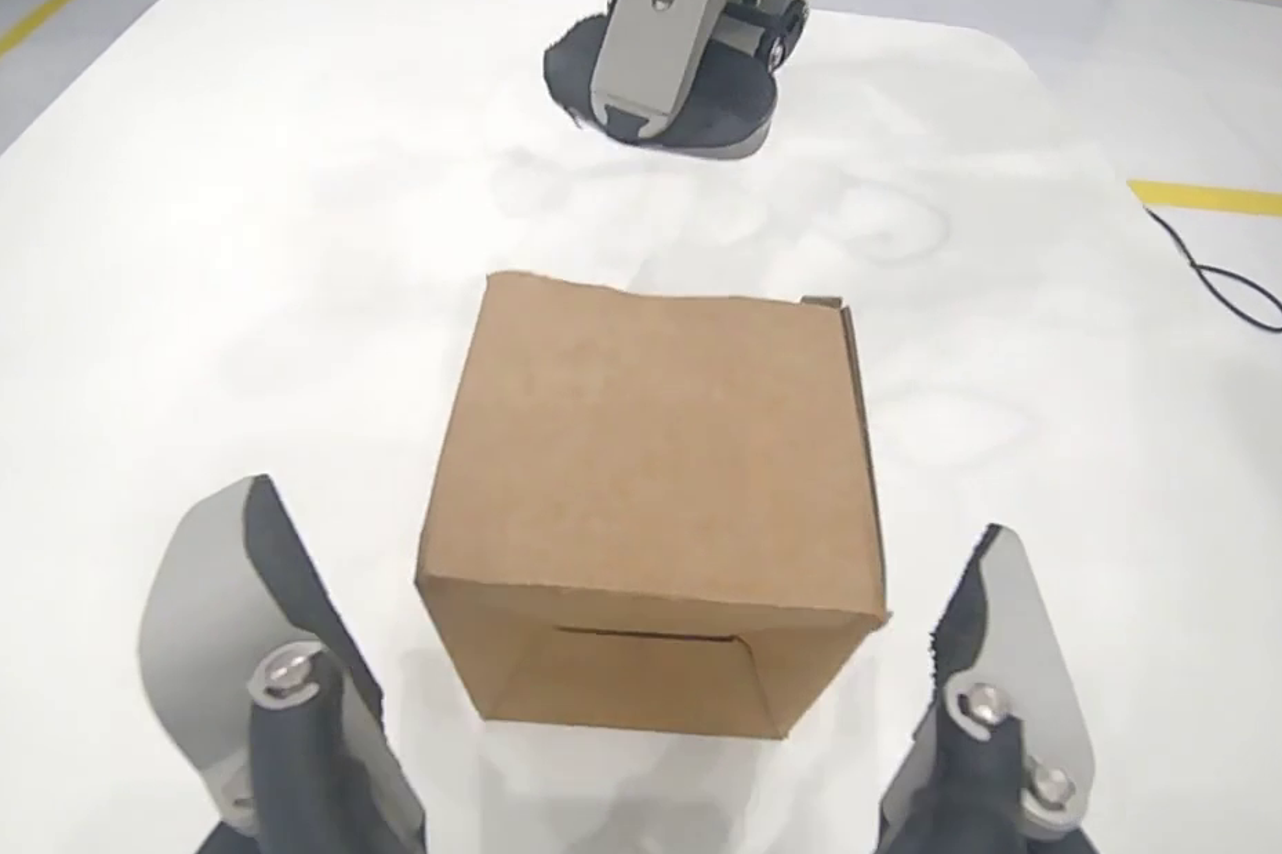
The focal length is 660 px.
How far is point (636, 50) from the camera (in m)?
0.152
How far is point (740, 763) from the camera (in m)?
0.170
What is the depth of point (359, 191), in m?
0.303
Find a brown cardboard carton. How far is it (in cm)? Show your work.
Location: (650, 537)
Opposite edges: (433, 490), (876, 522)
Size in the image = √((876 - 433)² + (522 - 490)²) = 444 px
Real size ≈ 7.5 cm
Distance = focal length × real size / size in the image = 660 × 7.5 / 444 = 11.1 cm
